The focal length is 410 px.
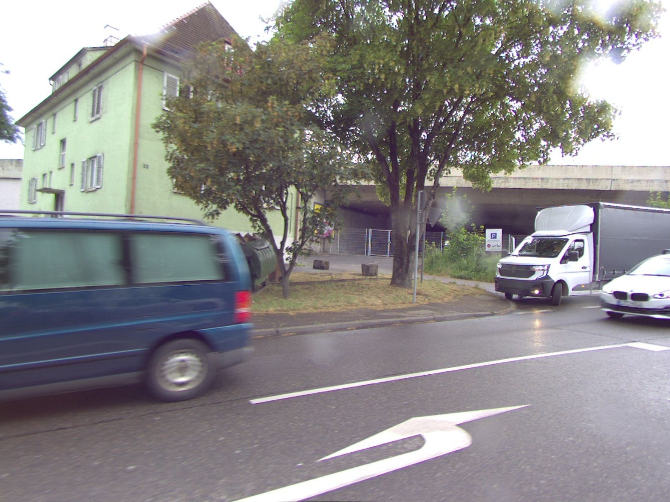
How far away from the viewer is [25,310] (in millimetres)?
3611

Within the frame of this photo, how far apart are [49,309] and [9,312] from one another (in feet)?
0.95

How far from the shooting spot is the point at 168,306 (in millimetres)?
4203

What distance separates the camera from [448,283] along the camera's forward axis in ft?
47.9

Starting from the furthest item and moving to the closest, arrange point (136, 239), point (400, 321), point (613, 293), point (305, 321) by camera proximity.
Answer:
1. point (613, 293)
2. point (400, 321)
3. point (305, 321)
4. point (136, 239)

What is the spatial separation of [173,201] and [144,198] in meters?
1.15

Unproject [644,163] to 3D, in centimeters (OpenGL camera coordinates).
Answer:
(2249, 611, -3030)

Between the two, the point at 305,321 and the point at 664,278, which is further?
the point at 664,278

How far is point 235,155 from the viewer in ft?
27.2

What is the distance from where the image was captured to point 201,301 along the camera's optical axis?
4.35 meters

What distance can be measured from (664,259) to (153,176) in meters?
16.5

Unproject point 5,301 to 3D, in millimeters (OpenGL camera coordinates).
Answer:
(-2871, -424, -3552)

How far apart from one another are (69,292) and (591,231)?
48.3 feet

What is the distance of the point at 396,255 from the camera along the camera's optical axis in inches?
545

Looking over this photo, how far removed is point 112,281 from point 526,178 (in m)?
32.8

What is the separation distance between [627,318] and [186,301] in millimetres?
10065

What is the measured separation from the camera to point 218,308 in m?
4.45

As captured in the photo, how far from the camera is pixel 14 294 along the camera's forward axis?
3578mm

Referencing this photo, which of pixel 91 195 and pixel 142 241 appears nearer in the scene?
pixel 142 241

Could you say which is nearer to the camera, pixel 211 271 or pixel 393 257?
pixel 211 271

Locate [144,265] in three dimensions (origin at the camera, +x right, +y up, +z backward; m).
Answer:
(-1.93, -0.14, -4.15)

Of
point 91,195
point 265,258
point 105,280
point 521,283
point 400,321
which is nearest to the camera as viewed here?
point 105,280

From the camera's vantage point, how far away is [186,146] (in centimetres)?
919
